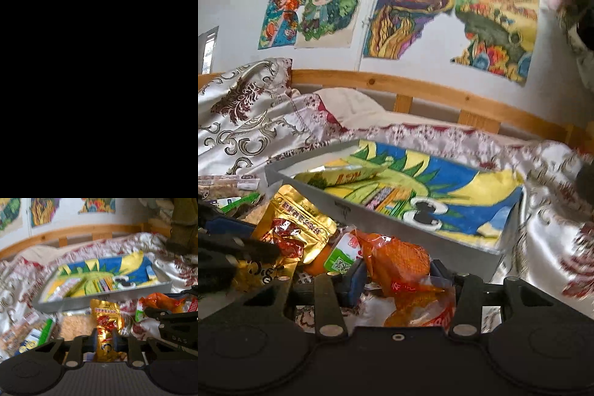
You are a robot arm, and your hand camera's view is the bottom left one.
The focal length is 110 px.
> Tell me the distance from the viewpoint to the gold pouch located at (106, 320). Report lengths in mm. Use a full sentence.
The distance between the lens and the gold pouch located at (106, 320) is 163 mm.
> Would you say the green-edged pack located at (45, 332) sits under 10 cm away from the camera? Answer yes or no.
No
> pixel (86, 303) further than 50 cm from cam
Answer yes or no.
No
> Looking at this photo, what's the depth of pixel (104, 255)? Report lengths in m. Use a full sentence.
Along the camera's viewing axis, pixel (104, 255) is 0.51 m out.
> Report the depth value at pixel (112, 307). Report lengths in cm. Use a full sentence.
From the viewpoint of this photo, pixel (112, 307) is 18 cm away.
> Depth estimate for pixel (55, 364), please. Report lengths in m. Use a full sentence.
The camera sees pixel (55, 364) at a depth of 0.05 m.
